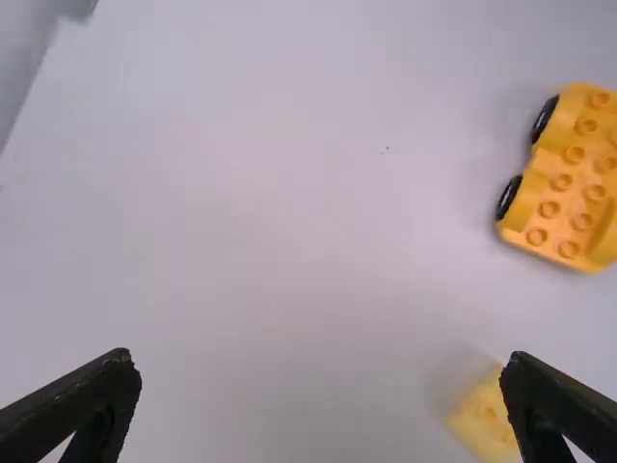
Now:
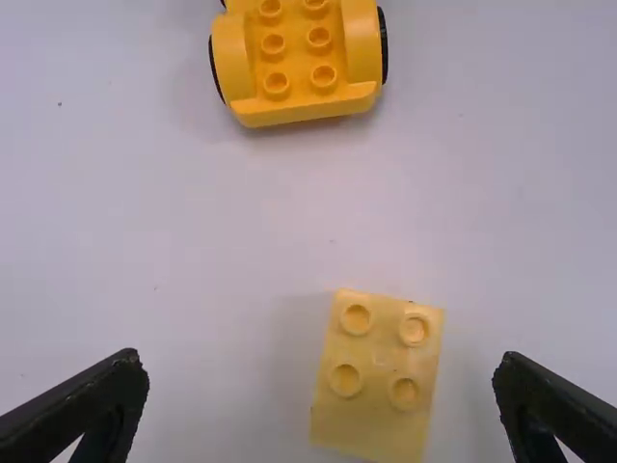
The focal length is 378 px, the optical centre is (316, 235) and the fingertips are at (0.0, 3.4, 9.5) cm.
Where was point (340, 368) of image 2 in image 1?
[487, 409]
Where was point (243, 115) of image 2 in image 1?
[506, 239]
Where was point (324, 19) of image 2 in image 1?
[595, 208]
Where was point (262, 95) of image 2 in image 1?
[524, 234]
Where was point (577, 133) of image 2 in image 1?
out of view
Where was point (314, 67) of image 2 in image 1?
[569, 238]
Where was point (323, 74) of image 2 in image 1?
[572, 247]
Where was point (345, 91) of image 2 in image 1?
[580, 262]
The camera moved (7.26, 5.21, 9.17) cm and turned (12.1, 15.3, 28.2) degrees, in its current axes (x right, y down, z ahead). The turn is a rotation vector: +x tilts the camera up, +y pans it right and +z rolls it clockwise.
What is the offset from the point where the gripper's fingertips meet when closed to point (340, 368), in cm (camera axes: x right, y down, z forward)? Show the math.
Same point in image 1: (487, 409)
Lens distortion: small
Without the rotation = (487, 409) rotated by (-12.1, -15.3, -28.2) degrees = (468, 406)
Disparity in x = 468 − 340 = 128 px
Pixels from centre = 468 − 316 = 152 px
Depth = (focal length × move right − pixels from centre × move ahead) / disparity = (378 × 7.26 − 152 × 9.17) / 128 = (2744.28 − 1393.84) / 128 = 1350.44 / 128 = 10.6 cm
Right of the camera = (x − centre x) × depth / focal length = (340 − 316) × 10.6 / 378 = 0.7 cm
Down from the camera = (y − centre y) × depth / focal length = (368 − 235) × 10.6 / 378 = 3.7 cm
From the fingertips = (right, down, depth) − fingertips = (0.7, 3.7, 10.6) − (0.0, 3.4, 9.5) = (0.7, 0.3, 1.1) cm
Between the fingers? maybe
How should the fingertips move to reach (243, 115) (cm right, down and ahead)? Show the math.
Same point in image 1: (506, 239)
Lens distortion: small
Without the rotation = (506, 239) rotated by (-12.1, -15.3, -28.2) degrees = (396, 253)
Disparity in x = 396 − 243 = 153 px
Pixels from centre = 396 − 316 = 80 px
Depth = (focal length × move right − pixels from centre × move ahead) / disparity = (378 × 7.26 − 80 × 9.17) / 153 = (2744.28 − 733.6) / 153 = 2010.68 / 153 = 13.1 cm
Right of the camera = (x − centre x) × depth / focal length = (243 − 316) × 13.1 / 378 = -2.5 cm
Down from the camera = (y − centre y) × depth / focal length = (115 − 235) × 13.1 / 378 = -4.2 cm
From the fingertips = (right, down, depth) − fingertips = (-2.5, -4.2, 13.1) − (0.0, 3.4, 9.5) = (-2.5, -7.6, 3.6) cm
Between the fingers? no
